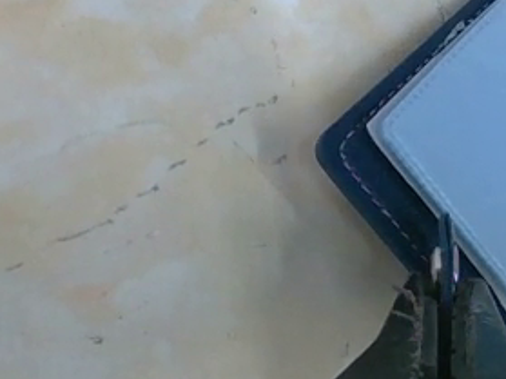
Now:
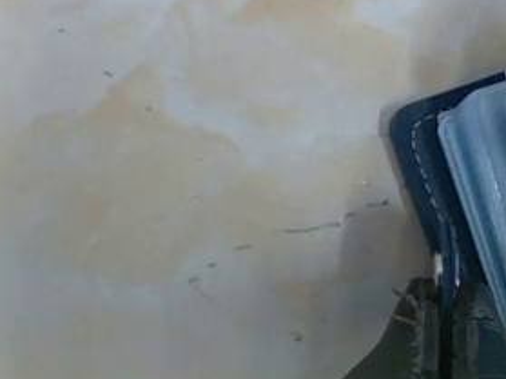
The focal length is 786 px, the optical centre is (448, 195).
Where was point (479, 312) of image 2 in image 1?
on the gripper
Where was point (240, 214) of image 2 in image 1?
[2, 236]
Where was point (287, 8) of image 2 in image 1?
out of view
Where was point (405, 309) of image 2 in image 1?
on the gripper
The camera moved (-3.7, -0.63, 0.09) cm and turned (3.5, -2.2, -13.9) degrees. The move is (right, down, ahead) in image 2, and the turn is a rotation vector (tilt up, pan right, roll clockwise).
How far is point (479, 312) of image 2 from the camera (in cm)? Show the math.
Match in image 1: it moves with the camera, so can't triangulate
Estimated depth ≈ 12.5 cm
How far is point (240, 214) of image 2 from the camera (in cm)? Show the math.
Match in image 1: (2, 236)
Lens distortion: small
Without the rotation = (2, 236) rotated by (-3.5, 2.2, 13.9) degrees = (38, 180)
Shift in x = 38 - 240 = -202 px
Pixels from centre = 38 - 448 = -410 px
Depth = (focal length * move right - pixels from centre * move ahead) / shift = (786 * (-3.7) - (-410) * 0.09) / (-202) = (-2908.2 - (-36.9)) / (-202) = -2871.3 / (-202) = 14.2 cm
